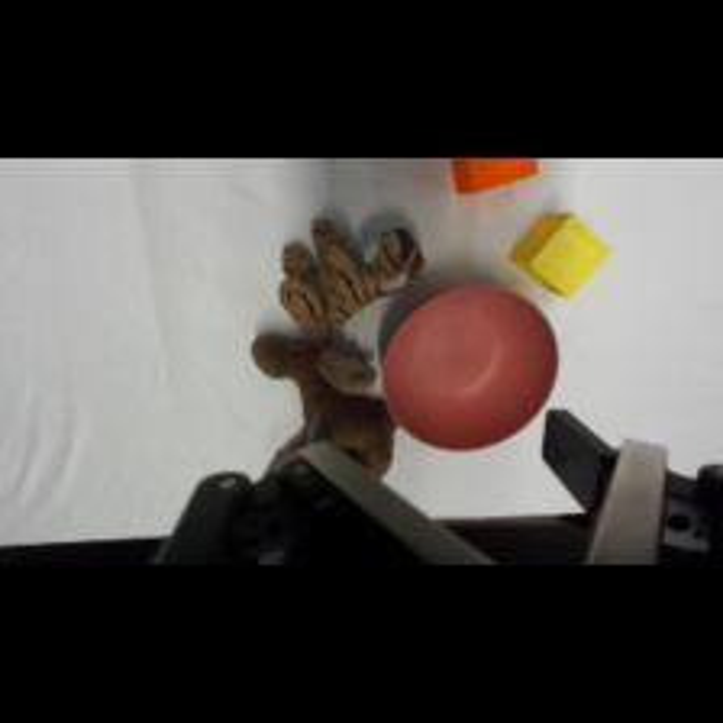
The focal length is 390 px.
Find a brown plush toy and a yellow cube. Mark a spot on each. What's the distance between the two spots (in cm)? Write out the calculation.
Brown plush toy: pixel (324, 292), depth ≈ 35.4 cm
Yellow cube: pixel (560, 253), depth ≈ 36.0 cm
Difference across the image ≈ 22.0 cm
Depth difference = 36.0 - 35.4 = 0.6 cm
Total distance = sqrt(difference across the image^2 + depth difference^2) = sqrt(22.0^2 + 0.6^2) = 22.0 cm
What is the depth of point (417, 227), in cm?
39.2
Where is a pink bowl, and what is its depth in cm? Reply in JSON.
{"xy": [469, 366], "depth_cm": 44.1}
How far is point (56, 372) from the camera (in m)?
0.43
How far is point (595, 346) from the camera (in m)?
0.45
